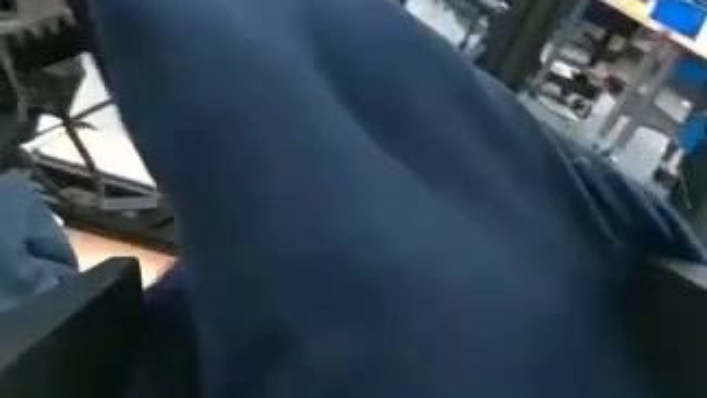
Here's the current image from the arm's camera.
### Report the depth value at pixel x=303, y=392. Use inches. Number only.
3.4

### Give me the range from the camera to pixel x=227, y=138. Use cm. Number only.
8.4

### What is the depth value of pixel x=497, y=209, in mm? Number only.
97

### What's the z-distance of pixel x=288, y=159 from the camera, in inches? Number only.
3.3

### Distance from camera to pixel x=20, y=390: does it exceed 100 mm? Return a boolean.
false

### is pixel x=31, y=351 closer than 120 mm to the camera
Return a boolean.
true

